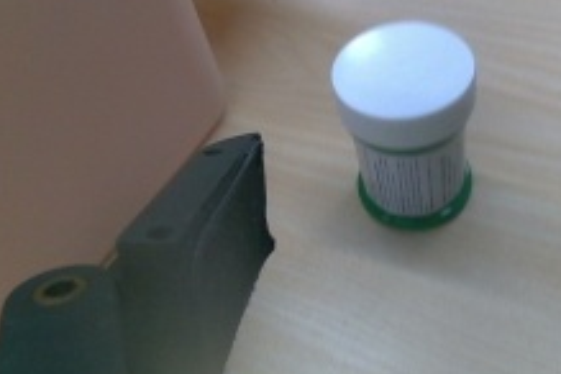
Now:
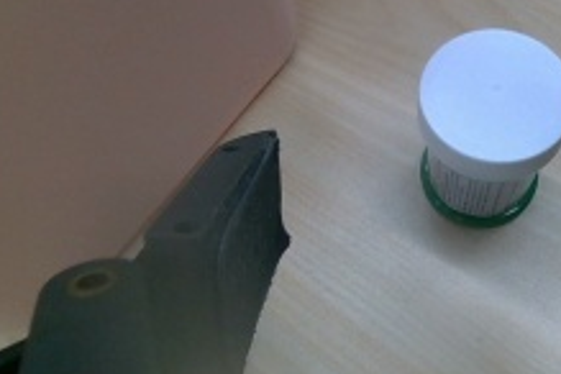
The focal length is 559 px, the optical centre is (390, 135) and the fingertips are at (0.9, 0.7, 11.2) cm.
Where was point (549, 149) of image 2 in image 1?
[462, 97]
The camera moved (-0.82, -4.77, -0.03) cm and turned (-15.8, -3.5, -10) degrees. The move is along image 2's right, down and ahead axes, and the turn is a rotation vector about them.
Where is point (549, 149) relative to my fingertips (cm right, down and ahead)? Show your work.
Match in image 1: (462, 97)
Lens distortion: small
Corrected for the turn = (462, 97) rotated by (15.8, 3.5, 10) degrees = (522, -48)
Shift in y = -48 - 149 = -197 px
Pixels from centre = -48 - 135 = -183 px
Depth = (focal length · move down - pixels from centre · move ahead) / shift = (559 · (-4.77) - (-183) · (-0.03)) / (-197) = (-2666.43 - 5.49) / (-197) = -2671.92 / (-197) = 13.6 cm
Right of the camera = (x - centre x) · depth / focal length = (549 - 390) · 13.6 / 559 = 3.9 cm
Down from the camera = (y - centre y) · depth / focal length = (149 - 135) · 13.6 / 559 = 0.3 cm
From the fingertips = (right, down, depth) - fingertips = (3.9, 0.3, 13.6) - (0.9, 0.7, 11.2) = (3.0, -0.4, 2.4) cm
Would closing now pinch that exact spot? no
